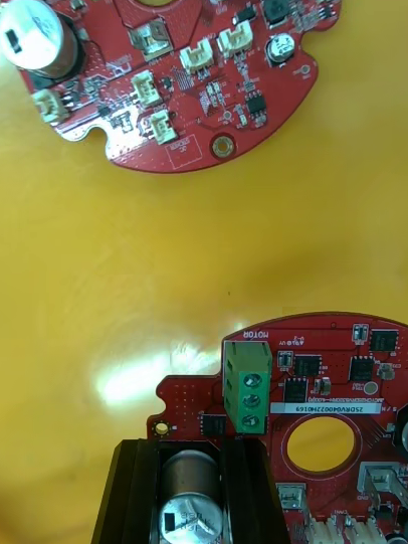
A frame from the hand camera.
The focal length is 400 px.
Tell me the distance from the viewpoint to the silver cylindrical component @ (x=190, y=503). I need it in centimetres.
Approx. 8.9 cm.
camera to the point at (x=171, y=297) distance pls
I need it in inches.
Approx. 6.1 in.
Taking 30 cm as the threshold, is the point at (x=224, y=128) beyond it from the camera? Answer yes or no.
No.
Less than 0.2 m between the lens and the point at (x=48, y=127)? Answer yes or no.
Yes.
